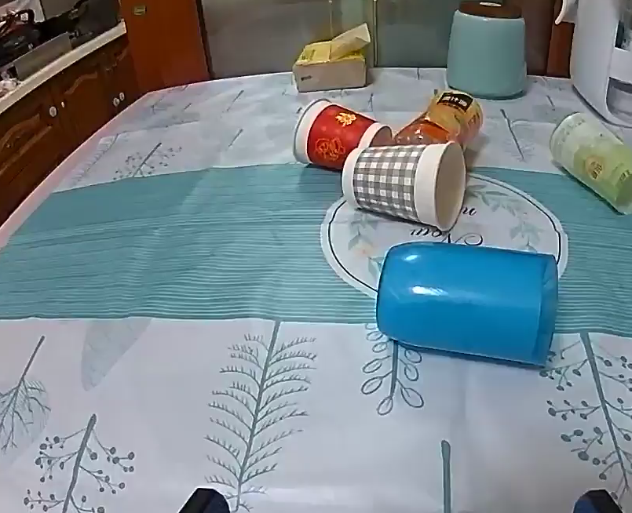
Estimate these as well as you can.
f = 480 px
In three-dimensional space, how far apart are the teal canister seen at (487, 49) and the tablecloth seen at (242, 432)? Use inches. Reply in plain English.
Around 22.3 in.
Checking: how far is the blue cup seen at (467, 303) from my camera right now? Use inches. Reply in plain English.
10.0 in, roughly.
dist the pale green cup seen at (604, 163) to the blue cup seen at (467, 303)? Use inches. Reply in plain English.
Around 9.7 in, point to point.
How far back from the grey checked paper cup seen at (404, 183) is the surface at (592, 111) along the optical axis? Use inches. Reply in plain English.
Depth difference is 9.3 in.
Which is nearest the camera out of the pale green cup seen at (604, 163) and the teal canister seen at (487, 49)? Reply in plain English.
The pale green cup is closer to the camera.
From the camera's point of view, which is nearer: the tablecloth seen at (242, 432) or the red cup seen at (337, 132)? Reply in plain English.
It's the tablecloth.
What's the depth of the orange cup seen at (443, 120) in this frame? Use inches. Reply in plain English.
I'd estimate 16.7 in.
